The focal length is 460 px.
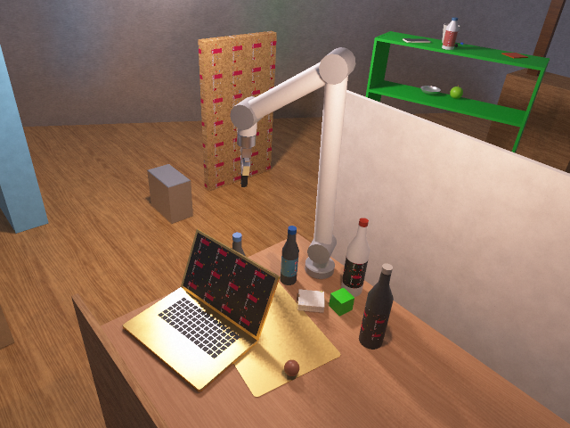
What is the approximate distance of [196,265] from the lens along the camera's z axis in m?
1.540

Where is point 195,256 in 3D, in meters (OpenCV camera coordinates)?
(-0.303, 0.143, 1.541)

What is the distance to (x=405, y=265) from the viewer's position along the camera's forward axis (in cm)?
173.4

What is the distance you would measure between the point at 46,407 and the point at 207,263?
102.2 cm

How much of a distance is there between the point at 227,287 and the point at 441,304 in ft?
2.581

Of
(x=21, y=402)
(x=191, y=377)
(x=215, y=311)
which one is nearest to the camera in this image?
(x=191, y=377)

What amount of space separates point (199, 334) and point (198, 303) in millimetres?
138

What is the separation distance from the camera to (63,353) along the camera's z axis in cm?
209.7

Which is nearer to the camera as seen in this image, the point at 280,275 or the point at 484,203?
the point at 484,203

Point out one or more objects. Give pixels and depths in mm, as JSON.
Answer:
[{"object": "box", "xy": [311, 300], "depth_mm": 1543}, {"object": "bottle", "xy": [289, 258], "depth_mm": 1577}, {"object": "cube", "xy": [341, 301], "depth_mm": 1507}, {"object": "ball", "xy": [291, 367], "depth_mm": 1292}]

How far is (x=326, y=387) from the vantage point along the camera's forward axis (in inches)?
50.97

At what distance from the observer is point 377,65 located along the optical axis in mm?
2729

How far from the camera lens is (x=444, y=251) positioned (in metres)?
1.575

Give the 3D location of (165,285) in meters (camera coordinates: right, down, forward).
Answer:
(-0.662, 0.396, 2.514)

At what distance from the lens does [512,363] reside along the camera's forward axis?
1.511 meters

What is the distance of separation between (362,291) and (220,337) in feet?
1.781

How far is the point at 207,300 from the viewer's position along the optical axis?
1.515 metres

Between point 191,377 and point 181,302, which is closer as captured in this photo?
point 191,377
